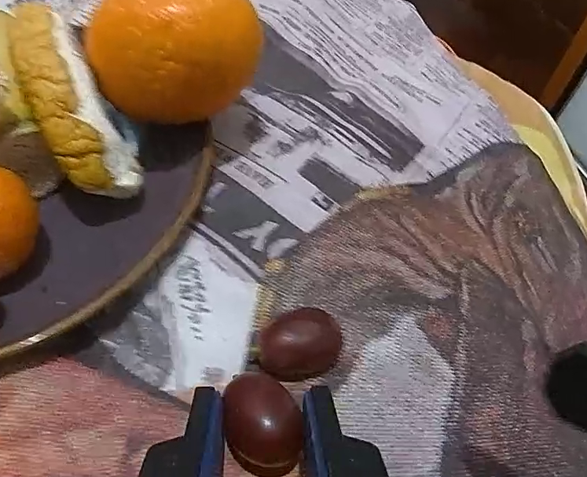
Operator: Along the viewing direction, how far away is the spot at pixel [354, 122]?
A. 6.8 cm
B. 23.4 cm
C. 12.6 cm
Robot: B
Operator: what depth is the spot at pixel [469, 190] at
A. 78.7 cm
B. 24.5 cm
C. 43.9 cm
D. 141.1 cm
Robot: B
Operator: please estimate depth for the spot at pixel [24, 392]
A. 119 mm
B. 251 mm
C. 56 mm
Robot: A
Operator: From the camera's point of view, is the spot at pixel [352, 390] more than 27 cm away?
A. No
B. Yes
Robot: A
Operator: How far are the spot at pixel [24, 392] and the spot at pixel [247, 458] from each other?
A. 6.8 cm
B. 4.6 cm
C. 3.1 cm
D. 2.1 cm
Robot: A
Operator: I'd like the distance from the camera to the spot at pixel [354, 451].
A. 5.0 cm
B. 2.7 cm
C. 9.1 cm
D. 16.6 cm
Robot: C
